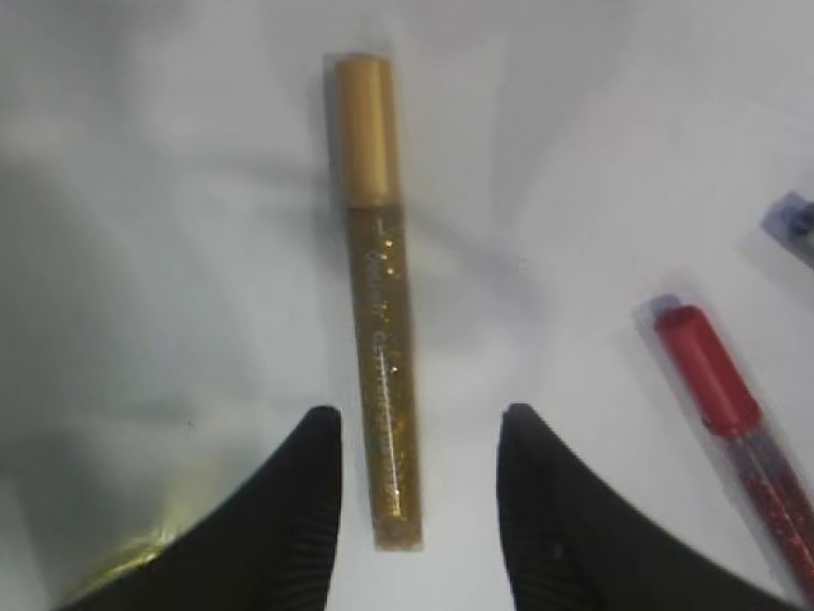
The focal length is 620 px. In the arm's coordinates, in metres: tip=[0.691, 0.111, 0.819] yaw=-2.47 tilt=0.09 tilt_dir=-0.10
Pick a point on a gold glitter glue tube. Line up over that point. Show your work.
Gold glitter glue tube: at (377, 245)
Spot straight below the gripper: (428, 349)
Error right in the picture ≈ -0.013 m
Error up in the picture ≈ 0.031 m
Picture right, in the arm's axes = (cos(yaw), sin(yaw)) = (cos(-2.47), sin(-2.47)) = (-0.783, -0.622)
Picture up, in the arm's axes = (-sin(yaw), cos(yaw)) = (0.622, -0.783)
Move = error right · picture right + error up · picture up = -0.013 · (-0.783, -0.622) + 0.031 · (0.622, -0.783) = (0.029, -0.016) m
Target = tip + move = (0.691, 0.111) + (0.029, -0.016) = (0.720, 0.095) m
Distance to move = √(0.029² + (-0.016)²) = 0.033 m
Lined up already (within 0.02 m)? 0.033 ≥ 0.02, so no
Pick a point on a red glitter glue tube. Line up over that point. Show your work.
Red glitter glue tube: at (728, 406)
Spot straight below the gripper: (428, 349)
Error right in the picture ≈ 0.075 m
Error up in the picture ≈ -0.009 m
Picture right, in the arm's axes = (cos(yaw), sin(yaw)) = (cos(-2.47), sin(-2.47)) = (-0.783, -0.622)
Picture up, in the arm's axes = (-sin(yaw), cos(yaw)) = (0.622, -0.783)
Move = error right · picture right + error up · picture up = 0.075 · (-0.783, -0.622) + (-0.009) · (0.622, -0.783) = (-0.064, -0.040) m
Target = tip + move = (0.691, 0.111) + (-0.064, -0.040) = (0.627, 0.071) m
Distance to move = √((-0.064)² + (-0.040)²) = 0.075 m
Lined up already (within 0.02 m)? 0.075 ≥ 0.02, so no
